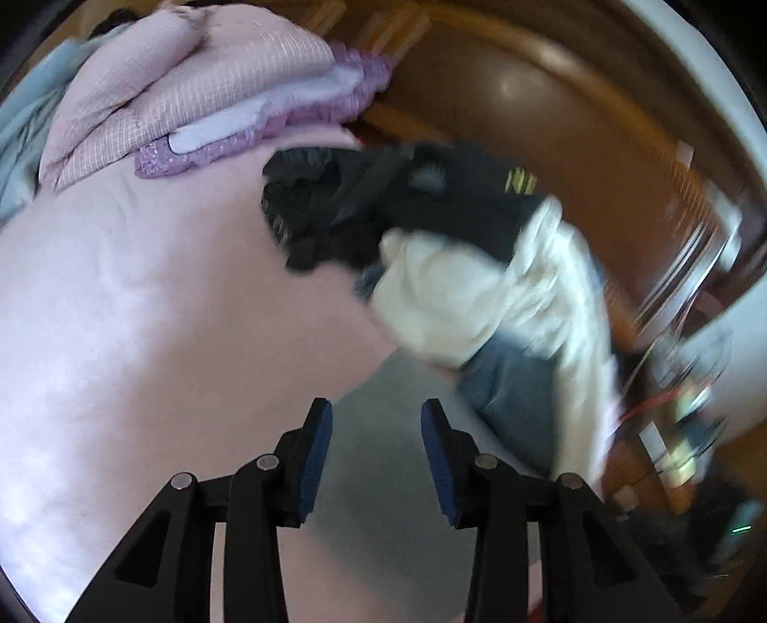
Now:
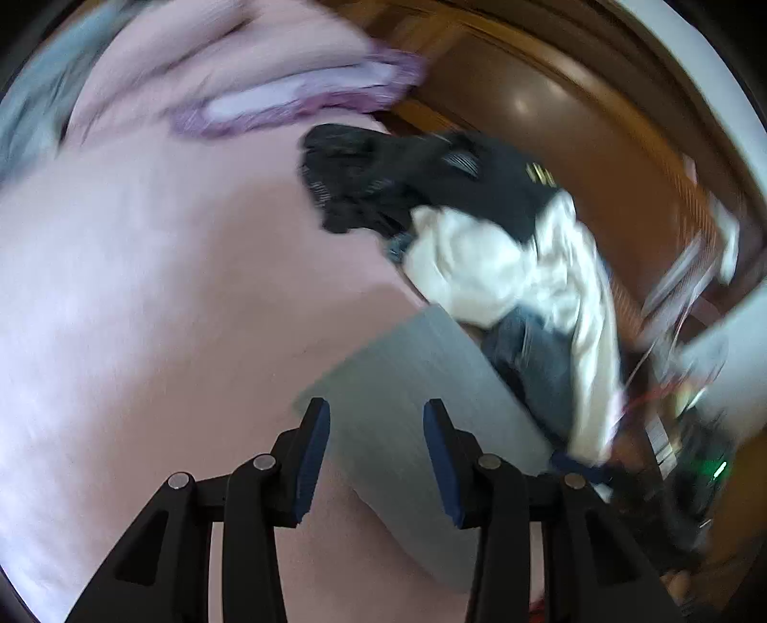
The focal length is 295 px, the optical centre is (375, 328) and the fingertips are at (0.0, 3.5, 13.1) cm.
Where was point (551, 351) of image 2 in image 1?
[533, 378]
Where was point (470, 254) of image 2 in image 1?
[442, 283]
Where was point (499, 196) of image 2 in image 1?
[474, 212]
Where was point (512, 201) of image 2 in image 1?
[488, 216]
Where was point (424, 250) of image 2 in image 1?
[393, 283]
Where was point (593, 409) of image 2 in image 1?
[580, 434]
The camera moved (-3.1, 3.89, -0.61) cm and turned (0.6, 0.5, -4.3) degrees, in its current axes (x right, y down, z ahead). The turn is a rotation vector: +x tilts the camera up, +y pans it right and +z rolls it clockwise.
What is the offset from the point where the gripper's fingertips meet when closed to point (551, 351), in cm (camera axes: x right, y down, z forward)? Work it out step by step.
In image 1: (533, 378)
Lens distortion: too large to triangulate
Depth by eye ≈ 26.1 cm
Right of the camera ≈ 17.9 cm
Down from the camera ≈ 2.4 cm
From the fingertips = (right, down, depth) - fingertips = (17.9, 2.4, 26.1) - (0.0, 3.5, 13.1) = (17.9, -1.1, 13.0) cm
Is that point where the fingertips would close? no
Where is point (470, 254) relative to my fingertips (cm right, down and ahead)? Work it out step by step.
In image 1: (442, 283)
Lens distortion: too large to triangulate
Depth by eye ≈ 27.1 cm
Right of the camera ≈ 9.2 cm
Down from the camera ≈ -7.2 cm
From the fingertips = (right, down, depth) - fingertips = (9.2, -7.2, 27.1) - (0.0, 3.5, 13.1) = (9.2, -10.7, 14.0) cm
Is that point where the fingertips would close? no
